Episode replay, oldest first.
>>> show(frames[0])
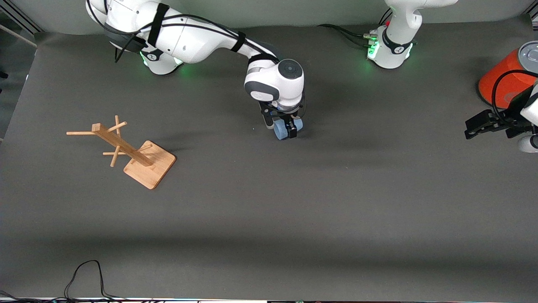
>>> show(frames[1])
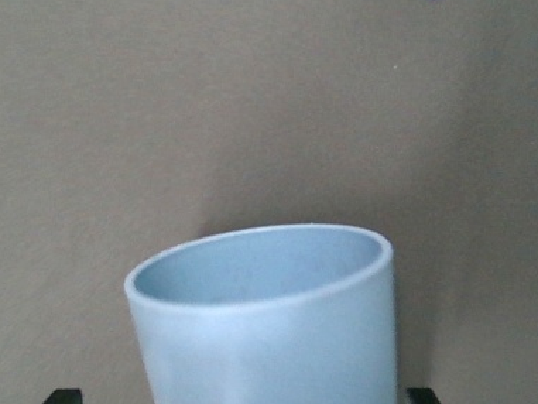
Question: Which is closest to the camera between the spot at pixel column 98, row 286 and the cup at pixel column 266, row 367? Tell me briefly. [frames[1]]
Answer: The cup at pixel column 266, row 367.

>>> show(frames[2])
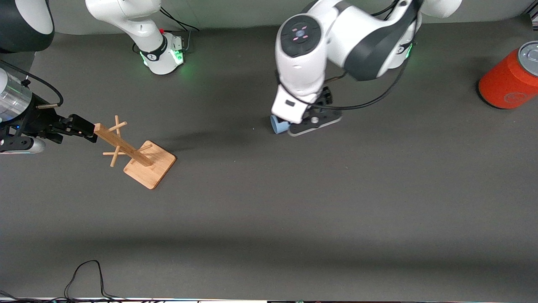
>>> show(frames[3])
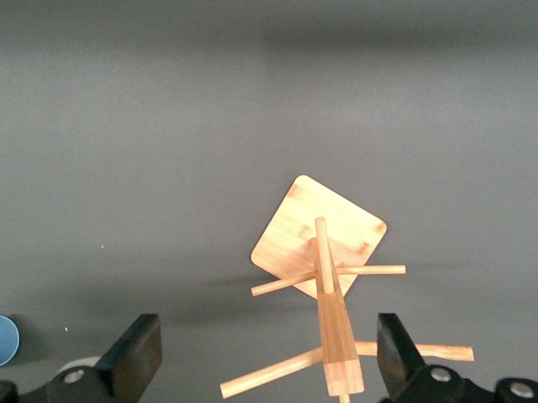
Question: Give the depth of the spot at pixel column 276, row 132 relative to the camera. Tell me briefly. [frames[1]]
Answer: Close to 20.1 cm.

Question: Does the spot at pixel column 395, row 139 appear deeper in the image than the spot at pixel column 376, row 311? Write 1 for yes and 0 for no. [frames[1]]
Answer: 1

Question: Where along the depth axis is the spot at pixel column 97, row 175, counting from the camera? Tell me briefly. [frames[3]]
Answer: Looks like 60.3 cm.

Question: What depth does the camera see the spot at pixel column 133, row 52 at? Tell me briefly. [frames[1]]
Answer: Approximately 20.1 cm.

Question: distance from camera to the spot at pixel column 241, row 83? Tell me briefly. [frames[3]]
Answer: About 56.6 cm.

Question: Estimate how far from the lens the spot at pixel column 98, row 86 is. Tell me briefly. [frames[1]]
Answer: Depth: 20.3 cm.

